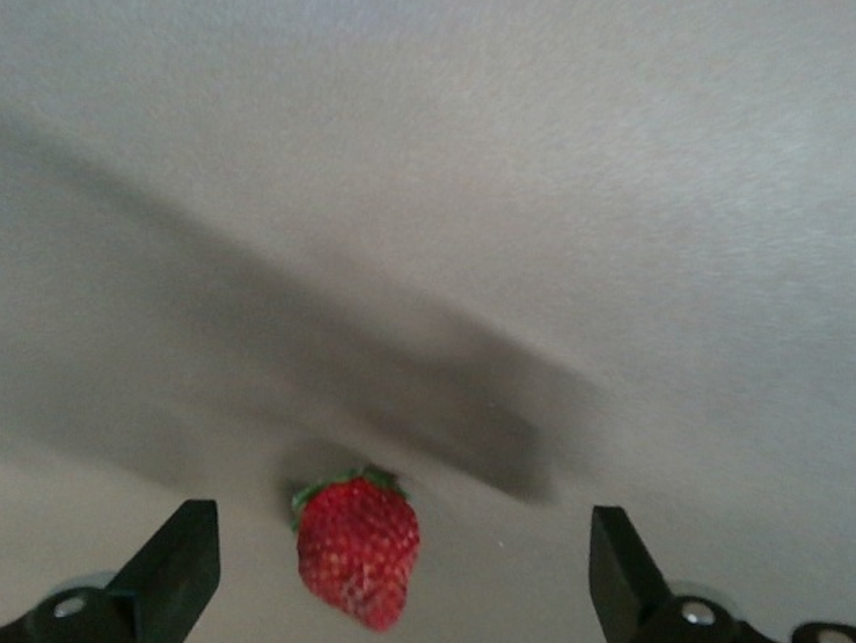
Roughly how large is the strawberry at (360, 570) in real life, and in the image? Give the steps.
Physical size ≈ 3.7 cm
Edges: (351, 472), (366, 625)
Apparent size = √((366 - 351)² + (625 - 472)²) = 154 px
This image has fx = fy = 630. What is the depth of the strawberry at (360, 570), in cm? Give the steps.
Distance = focal length × physical size / apparent size = 630 × 3.7 / 154 = 15.1 cm
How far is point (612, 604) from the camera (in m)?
0.13
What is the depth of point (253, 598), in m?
0.18
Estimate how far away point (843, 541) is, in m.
0.17
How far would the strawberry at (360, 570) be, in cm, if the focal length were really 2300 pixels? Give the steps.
Distance = focal length × physical size / apparent size = 2300 × 3.7 / 154 = 55.3 cm
